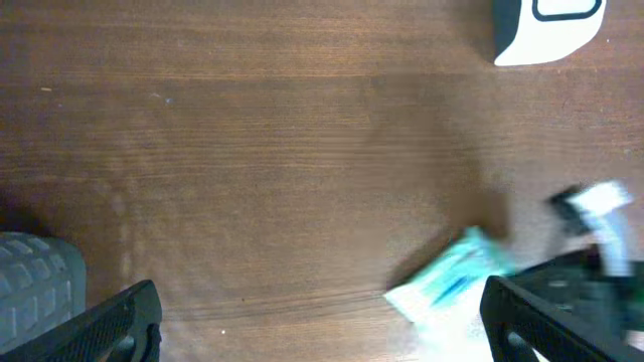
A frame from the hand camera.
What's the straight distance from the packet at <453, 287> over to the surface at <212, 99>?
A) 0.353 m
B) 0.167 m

A) 0.353 m

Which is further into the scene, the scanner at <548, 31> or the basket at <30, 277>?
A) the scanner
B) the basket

A) the scanner

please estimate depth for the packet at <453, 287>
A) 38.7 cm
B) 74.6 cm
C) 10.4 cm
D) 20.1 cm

A) 38.7 cm

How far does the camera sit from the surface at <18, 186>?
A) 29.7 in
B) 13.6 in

B) 13.6 in

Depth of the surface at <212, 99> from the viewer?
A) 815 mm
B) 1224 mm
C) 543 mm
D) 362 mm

D) 362 mm

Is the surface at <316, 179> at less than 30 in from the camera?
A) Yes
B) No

A) Yes

